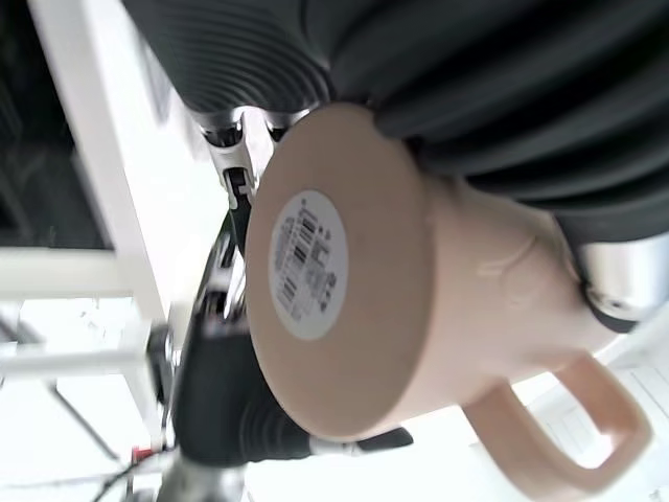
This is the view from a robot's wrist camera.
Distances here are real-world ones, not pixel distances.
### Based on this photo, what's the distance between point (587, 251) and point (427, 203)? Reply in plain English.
A string stretched from point (587, 251) to point (427, 203) would measure 4.2 cm.

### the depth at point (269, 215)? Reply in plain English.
Point (269, 215) is at a depth of 10.0 cm.

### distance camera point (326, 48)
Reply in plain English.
Point (326, 48) lies at roughly 6.0 cm from the camera.

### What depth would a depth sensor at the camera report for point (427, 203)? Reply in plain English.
In camera coordinates, point (427, 203) has a depth of 6.4 cm.

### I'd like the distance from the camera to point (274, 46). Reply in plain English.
By my estimate, point (274, 46) is 7.7 cm from the camera.

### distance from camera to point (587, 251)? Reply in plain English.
From the lens, point (587, 251) is about 7.4 cm away.

